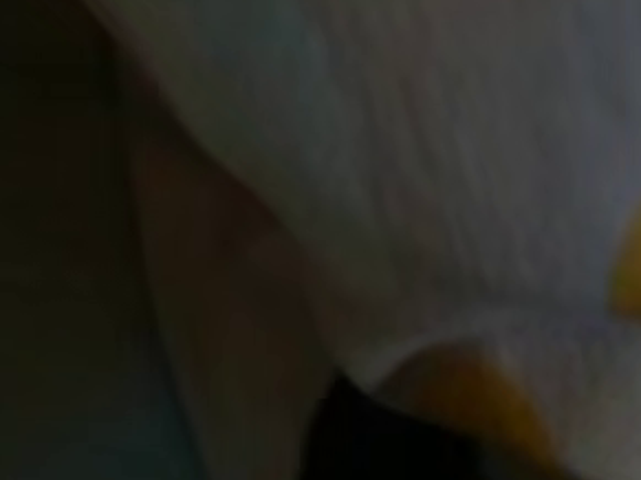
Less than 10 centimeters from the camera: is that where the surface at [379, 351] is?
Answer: yes
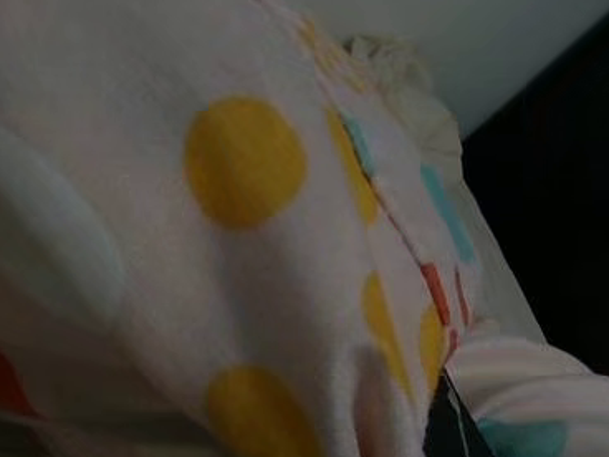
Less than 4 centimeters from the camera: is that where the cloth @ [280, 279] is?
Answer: no
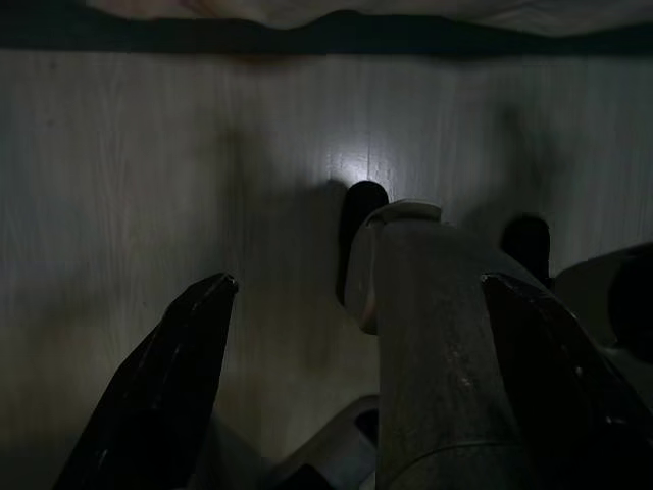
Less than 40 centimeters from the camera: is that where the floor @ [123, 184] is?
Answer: no
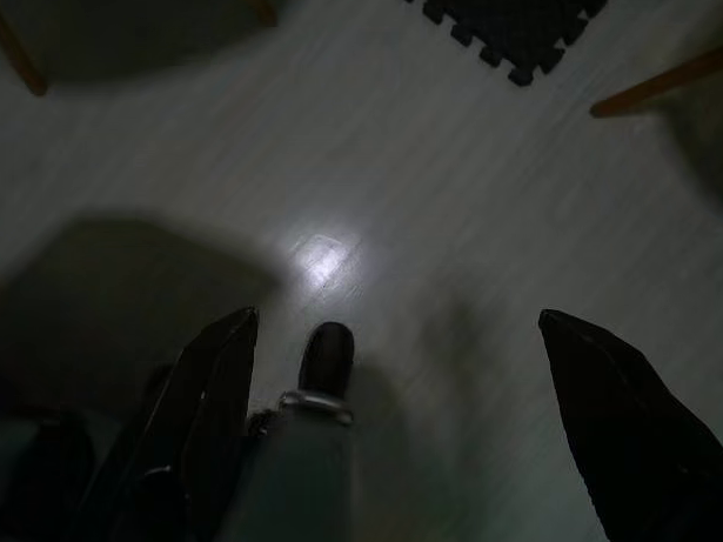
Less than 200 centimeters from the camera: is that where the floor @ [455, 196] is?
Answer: yes
